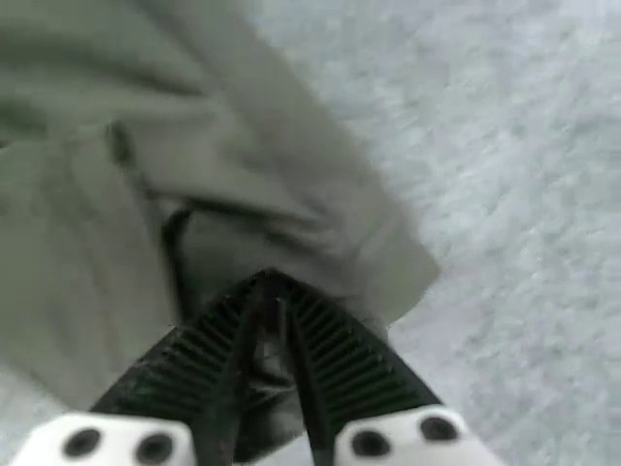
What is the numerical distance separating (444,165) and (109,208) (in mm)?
106

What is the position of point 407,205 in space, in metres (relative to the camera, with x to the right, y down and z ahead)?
(0.033, -0.007, 0.142)

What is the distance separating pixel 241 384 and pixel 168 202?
0.212 feet

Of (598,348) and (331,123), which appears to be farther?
(598,348)

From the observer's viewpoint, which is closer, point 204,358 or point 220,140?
point 204,358

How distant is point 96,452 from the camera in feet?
0.234

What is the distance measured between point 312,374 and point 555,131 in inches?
4.01

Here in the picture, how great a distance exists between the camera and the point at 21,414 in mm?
186

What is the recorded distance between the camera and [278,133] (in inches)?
5.12

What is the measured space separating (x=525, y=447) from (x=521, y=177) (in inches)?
4.99

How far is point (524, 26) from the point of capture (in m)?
0.120

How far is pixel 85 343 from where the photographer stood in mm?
160

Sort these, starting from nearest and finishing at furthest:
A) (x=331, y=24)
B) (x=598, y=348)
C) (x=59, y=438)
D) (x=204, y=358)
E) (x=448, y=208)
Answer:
(x=59, y=438)
(x=204, y=358)
(x=331, y=24)
(x=448, y=208)
(x=598, y=348)

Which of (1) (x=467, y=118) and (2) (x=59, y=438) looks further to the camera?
(1) (x=467, y=118)

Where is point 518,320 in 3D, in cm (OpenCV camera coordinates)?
(7.8, 3.5, 16.3)

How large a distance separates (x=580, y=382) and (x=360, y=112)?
5.55 inches

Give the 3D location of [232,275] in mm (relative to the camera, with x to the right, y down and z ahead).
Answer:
(-24, 16, 148)

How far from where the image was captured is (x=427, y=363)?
0.564 feet

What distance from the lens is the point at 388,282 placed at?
0.497ft

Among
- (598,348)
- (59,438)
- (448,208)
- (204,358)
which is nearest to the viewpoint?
(59,438)

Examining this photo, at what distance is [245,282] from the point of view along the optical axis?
12.6 cm

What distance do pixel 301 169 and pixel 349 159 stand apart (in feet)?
0.049

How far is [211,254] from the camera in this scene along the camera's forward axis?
0.478 ft
